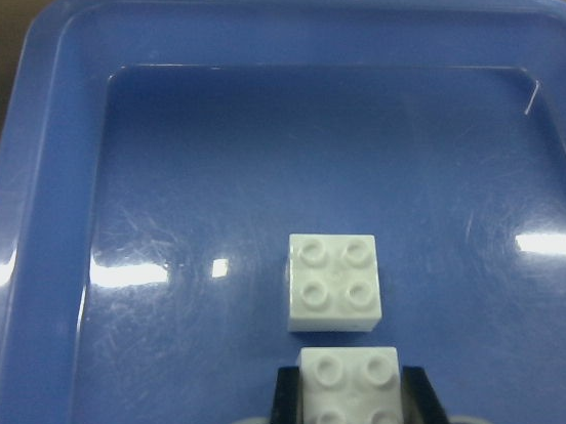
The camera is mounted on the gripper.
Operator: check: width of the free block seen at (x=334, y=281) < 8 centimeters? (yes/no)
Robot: yes
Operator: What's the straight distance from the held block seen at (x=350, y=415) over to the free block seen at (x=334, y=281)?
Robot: 4.5 centimeters
